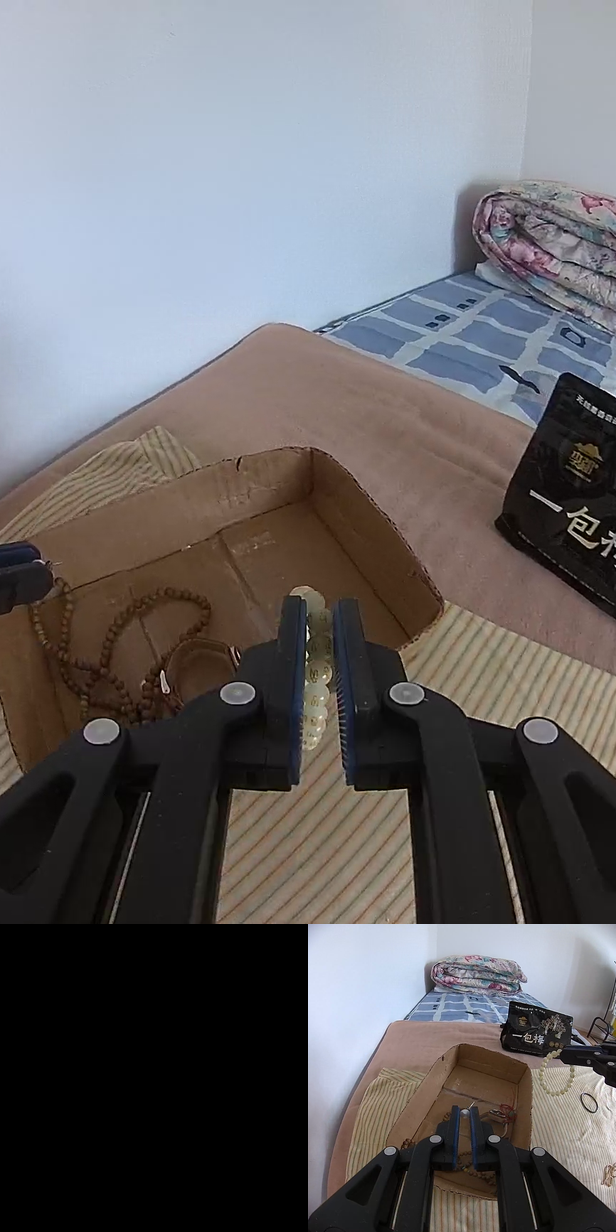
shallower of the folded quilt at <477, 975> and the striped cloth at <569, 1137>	the striped cloth
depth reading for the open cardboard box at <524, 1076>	11.3 in
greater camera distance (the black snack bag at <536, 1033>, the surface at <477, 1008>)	the surface at <477, 1008>
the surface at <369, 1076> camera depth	12.1 in
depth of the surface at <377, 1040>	15.9 in
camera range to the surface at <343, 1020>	8.9 in
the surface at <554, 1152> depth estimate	8.1 in
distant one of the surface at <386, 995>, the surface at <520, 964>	the surface at <520, 964>
